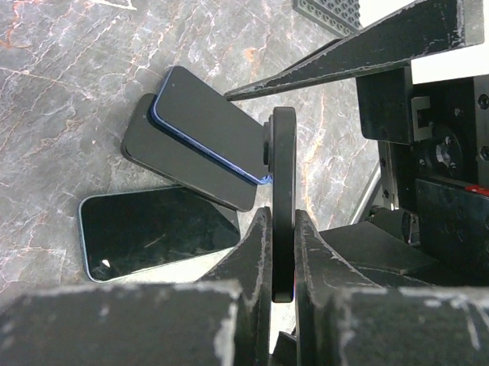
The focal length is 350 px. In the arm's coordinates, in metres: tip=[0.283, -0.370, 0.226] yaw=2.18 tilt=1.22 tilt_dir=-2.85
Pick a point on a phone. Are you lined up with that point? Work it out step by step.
Phone: pixel (153, 228)
Going straight down, the gripper lands at: (134, 234)
Error right in the image: about 0.015 m
Error up in the image: about 0.006 m
Image right, in the arm's axes = (cos(yaw), sin(yaw)) = (cos(2.18), sin(2.18)) = (-0.572, 0.820)
Image up, in the arm's axes = (-sin(yaw), cos(yaw)) = (-0.820, -0.572)
Move = error right * image right + error up * image up = 0.015 * (-0.572, 0.820) + 0.006 * (-0.820, -0.572) = (-0.013, 0.009) m
Target = tip + move = (0.283, -0.370) + (-0.013, 0.009) = (0.270, -0.361) m
Distance to move = sqrt((-0.013)^2 + 0.009^2) = 0.016 m
Lined up (within 0.02 m)? 0.016 < 0.02, so yes
